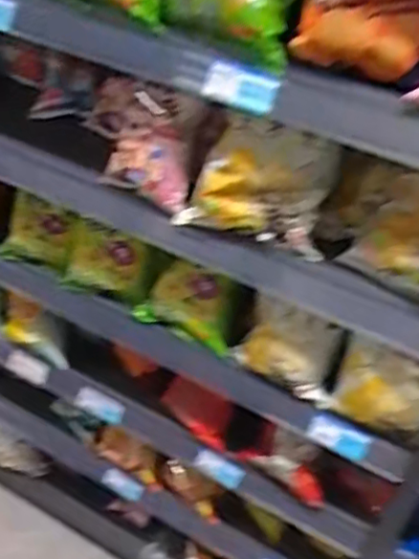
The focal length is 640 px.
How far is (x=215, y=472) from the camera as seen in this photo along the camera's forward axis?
1.118 meters

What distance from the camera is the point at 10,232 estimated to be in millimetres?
1099

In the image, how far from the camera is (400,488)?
0.905 metres

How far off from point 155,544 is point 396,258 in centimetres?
98.6

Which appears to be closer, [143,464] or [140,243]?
[140,243]

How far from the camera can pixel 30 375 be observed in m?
1.282

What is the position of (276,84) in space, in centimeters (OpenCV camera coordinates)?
(7.0, -20.4, 68.6)

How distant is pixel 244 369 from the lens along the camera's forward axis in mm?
966

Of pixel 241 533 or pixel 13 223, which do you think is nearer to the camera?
pixel 13 223

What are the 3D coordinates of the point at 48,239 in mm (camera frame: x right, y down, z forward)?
(-275, -68, 1095)

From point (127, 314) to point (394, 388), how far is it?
0.435 metres

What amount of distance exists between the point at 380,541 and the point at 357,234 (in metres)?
0.502

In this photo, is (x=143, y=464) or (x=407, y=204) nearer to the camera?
(x=407, y=204)

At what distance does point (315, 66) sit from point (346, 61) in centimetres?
3.2

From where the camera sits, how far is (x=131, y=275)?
40.07 inches

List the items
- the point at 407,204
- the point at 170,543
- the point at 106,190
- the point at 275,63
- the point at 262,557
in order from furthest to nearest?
the point at 170,543 → the point at 262,557 → the point at 106,190 → the point at 407,204 → the point at 275,63

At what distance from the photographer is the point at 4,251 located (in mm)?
1126

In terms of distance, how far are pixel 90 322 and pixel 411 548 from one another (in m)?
0.634

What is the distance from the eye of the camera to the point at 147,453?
1.243 m

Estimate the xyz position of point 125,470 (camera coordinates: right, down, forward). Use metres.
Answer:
(-0.170, 0.388, 1.288)

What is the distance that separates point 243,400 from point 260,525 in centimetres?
31.5

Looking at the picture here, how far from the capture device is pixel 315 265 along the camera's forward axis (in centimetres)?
82.6

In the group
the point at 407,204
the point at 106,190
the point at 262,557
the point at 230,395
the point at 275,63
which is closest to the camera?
the point at 275,63
